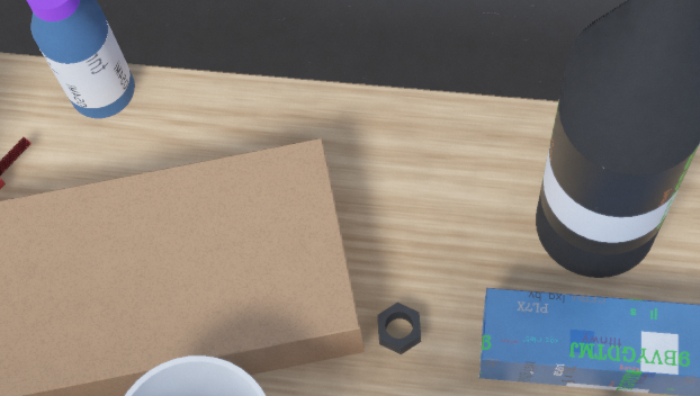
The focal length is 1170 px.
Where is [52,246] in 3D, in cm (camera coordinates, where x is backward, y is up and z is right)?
(-70.7, -3.0, -17.9)

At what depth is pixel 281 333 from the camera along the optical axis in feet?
2.216

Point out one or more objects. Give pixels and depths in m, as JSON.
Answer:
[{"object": "bottle", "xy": [630, 119], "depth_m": 0.552}, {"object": "box", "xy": [656, 347], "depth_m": 0.665}, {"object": "nut", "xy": [396, 314], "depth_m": 0.718}]

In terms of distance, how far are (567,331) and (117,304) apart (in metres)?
0.263

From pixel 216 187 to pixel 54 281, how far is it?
0.111 meters

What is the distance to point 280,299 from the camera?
68.4 centimetres

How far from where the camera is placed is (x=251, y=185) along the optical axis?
0.715 m

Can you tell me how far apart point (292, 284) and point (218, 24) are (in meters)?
0.504

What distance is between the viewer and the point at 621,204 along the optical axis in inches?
24.62

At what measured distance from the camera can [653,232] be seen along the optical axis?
0.684 m

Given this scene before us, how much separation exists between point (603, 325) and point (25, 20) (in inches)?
28.90

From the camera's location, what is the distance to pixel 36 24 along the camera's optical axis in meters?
0.714

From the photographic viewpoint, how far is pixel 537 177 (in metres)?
0.759

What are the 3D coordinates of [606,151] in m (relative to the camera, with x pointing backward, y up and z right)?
(-0.579, 0.023, 0.126)

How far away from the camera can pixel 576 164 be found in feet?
2.008
